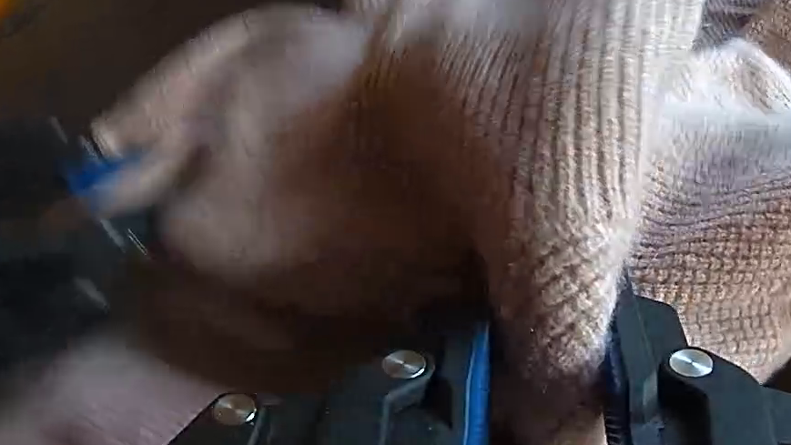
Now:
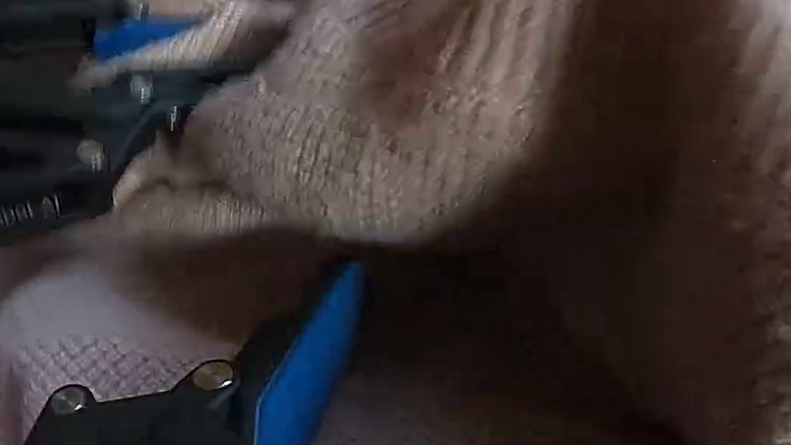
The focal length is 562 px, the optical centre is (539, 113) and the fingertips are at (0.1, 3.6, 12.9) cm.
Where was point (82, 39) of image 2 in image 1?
[60, 189]
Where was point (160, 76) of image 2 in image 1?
[118, 217]
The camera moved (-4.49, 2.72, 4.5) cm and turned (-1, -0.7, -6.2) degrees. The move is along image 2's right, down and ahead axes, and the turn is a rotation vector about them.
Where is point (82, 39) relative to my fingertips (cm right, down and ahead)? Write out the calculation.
Match in image 1: (60, 189)
Lens distortion: too large to triangulate
Depth by eye ≈ 13.8 cm
Right of the camera ≈ -15.0 cm
Down from the camera ≈ -2.4 cm
Offset = (right, down, depth) - fingertips = (-15.0, -2.4, 13.8) - (0.1, 3.6, 12.9) = (-15.1, -6.0, 0.9) cm
Between the fingers? no
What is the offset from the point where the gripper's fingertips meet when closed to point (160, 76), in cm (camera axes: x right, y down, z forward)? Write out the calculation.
Match in image 1: (118, 217)
Lens distortion: too large to triangulate
Depth by eye ≈ 12.4 cm
Right of the camera ≈ -10.0 cm
Down from the camera ≈ -1.0 cm
Offset = (right, down, depth) - fingertips = (-10.0, -1.0, 12.4) - (0.1, 3.6, 12.9) = (-10.1, -4.6, -0.5) cm
Between the fingers? no
